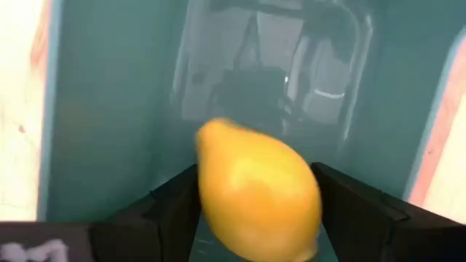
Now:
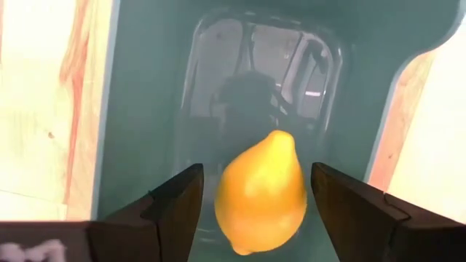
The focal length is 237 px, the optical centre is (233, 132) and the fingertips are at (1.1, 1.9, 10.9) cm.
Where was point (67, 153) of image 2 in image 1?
[38, 151]
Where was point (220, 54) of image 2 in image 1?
[219, 41]
